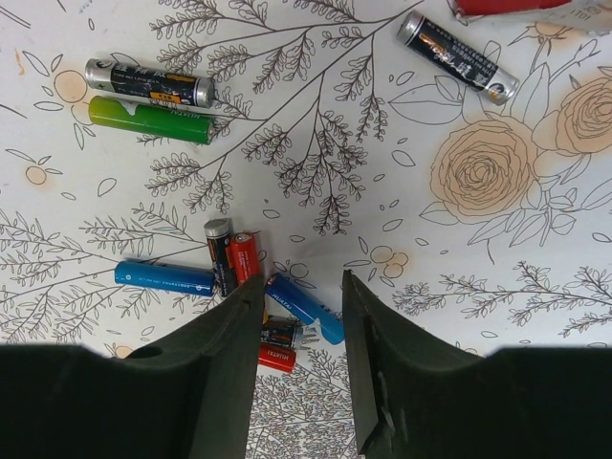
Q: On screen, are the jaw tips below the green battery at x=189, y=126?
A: Yes.
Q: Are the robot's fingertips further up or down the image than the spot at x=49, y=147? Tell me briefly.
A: In the image, the robot's fingertips appear further down.
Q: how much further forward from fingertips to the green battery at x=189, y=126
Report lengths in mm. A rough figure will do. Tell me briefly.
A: Roughly 32 millimeters.
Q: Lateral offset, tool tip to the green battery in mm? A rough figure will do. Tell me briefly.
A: I'd say 40 millimeters left.
